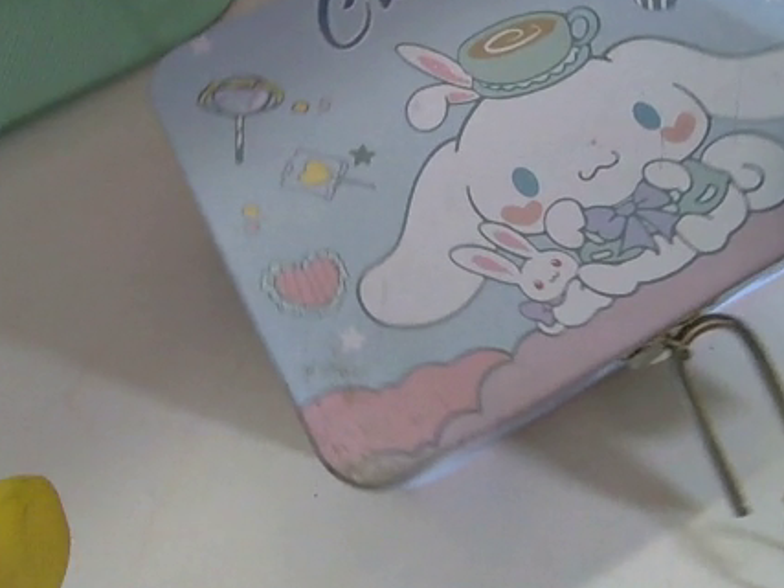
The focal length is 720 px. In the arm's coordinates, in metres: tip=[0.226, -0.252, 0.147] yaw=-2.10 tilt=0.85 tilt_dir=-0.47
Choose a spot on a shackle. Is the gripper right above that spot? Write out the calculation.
Shackle: at (735, 401)
Going straight down, the gripper lands at: (455, 532)
Offset right in the image ≈ 0.088 m
Offset up in the image ≈ 0.036 m
Image right, in the arm's axes = (cos(yaw), sin(yaw)) = (cos(-2.10), sin(-2.10)) = (-0.505, -0.863)
Image up, in the arm's axes = (-sin(yaw), cos(yaw)) = (0.863, -0.505)
Move = offset right × image right + offset up × image up = 0.088 × (-0.505, -0.863) + 0.036 × (0.863, -0.505) = (-0.013, -0.094) m
New position = tip + move = (0.226, -0.252) + (-0.013, -0.094) = (0.213, -0.346) m
Distance to move = √((-0.013)² + (-0.094)²) = 0.095 m
Lined up (within 0.02 m)? 0.095 ≥ 0.02, so no
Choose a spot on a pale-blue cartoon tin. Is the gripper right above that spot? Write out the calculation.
Pale-blue cartoon tin: at (524, 135)
Going straight down, the gripper lands at: (455, 532)
Offset right in the image ≈ 0.021 m
Offset up in the image ≈ 0.085 m
Image right, in the arm's axes = (cos(yaw), sin(yaw)) = (cos(-2.10), sin(-2.10)) = (-0.505, -0.863)
Image up, in the arm's axes = (-sin(yaw), cos(yaw)) = (0.863, -0.505)
Move = offset right × image right + offset up × image up = 0.021 × (-0.505, -0.863) + 0.085 × (0.863, -0.505) = (0.063, -0.061) m
New position = tip + move = (0.226, -0.252) + (0.063, -0.061) = (0.289, -0.313) m
Distance to move = √(0.063² + (-0.061)²) = 0.088 m
Lined up (within 0.02 m)? 0.088 ≥ 0.02, so no
